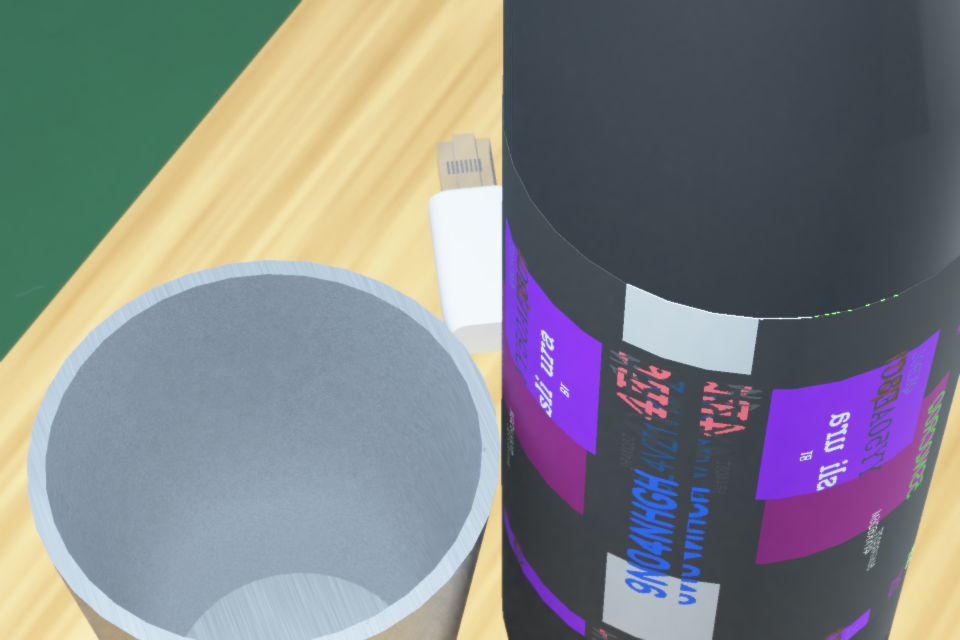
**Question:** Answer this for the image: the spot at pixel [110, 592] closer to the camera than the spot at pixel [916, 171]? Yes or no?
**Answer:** No

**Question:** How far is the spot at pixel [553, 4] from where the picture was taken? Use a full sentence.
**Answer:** The scene depth at the spot at pixel [553, 4] is 33.8 cm.

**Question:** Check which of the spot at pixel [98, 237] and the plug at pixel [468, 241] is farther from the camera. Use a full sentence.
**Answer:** Out of the spot at pixel [98, 237] and the plug at pixel [468, 241], the one further from the camera is the spot at pixel [98, 237].

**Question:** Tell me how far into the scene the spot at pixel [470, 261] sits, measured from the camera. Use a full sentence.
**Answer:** The spot at pixel [470, 261] is at a depth of 53.6 cm.

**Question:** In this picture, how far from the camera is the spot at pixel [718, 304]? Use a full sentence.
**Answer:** The depth of the spot at pixel [718, 304] is 35.9 cm.

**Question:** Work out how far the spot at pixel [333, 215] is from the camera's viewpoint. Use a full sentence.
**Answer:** The camera's distance to the spot at pixel [333, 215] comes out to 55.8 cm.

